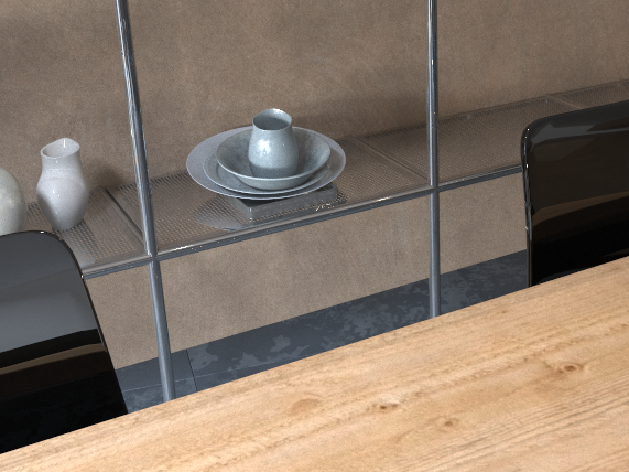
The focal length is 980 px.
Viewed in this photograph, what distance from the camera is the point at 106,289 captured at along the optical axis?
6.85 ft

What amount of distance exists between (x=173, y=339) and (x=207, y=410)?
150 cm

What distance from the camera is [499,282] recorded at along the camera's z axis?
7.90 ft

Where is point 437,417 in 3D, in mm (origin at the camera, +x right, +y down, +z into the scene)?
(87, 127, 696)

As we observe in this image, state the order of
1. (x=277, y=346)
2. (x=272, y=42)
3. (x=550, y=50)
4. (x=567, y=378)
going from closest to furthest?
(x=567, y=378)
(x=272, y=42)
(x=277, y=346)
(x=550, y=50)

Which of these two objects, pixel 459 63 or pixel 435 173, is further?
pixel 459 63

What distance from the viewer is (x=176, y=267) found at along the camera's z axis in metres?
2.14

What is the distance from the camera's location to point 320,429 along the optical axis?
694 mm

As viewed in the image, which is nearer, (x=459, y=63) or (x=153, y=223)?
(x=153, y=223)

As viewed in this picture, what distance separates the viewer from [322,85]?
2.13 metres

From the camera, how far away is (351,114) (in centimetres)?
219

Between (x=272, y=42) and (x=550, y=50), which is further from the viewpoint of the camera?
(x=550, y=50)

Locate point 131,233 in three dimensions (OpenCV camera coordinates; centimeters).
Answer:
(-32, -1, 177)

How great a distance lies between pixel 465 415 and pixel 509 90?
1.77 metres

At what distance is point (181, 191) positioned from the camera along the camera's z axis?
6.38 ft

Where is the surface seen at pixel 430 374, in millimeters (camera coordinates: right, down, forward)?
(88, 105, 747)

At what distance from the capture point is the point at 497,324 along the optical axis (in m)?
0.81

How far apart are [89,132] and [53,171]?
0.65ft

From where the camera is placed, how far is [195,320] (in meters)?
2.21

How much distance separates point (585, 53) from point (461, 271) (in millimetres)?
642

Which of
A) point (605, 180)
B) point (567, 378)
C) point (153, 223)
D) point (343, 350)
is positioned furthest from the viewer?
point (153, 223)

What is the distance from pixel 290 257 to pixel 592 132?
1.31 metres

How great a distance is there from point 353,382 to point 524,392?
13 cm
